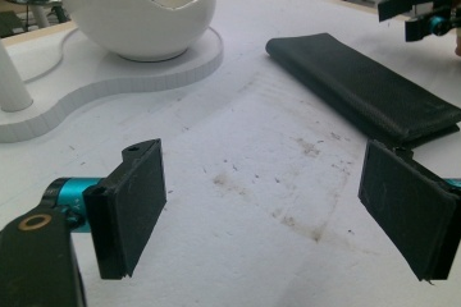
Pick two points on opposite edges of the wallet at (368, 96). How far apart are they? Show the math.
True size: about 18.7 cm
Edges: (269, 41), (435, 133)
Size in the image = sqrt((435 - 269)^2 + (133 - 41)^2) = 190 px
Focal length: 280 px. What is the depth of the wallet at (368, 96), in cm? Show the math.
Distance = focal length * true size / size in the image = 280 * 18.7 / 190 = 27.6 cm
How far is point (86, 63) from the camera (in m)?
0.258
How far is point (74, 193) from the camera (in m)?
0.078
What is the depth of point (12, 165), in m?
0.180
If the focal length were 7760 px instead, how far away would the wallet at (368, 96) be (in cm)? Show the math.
Distance = focal length * true size / size in the image = 7760 * 18.7 / 190 = 763.7 cm
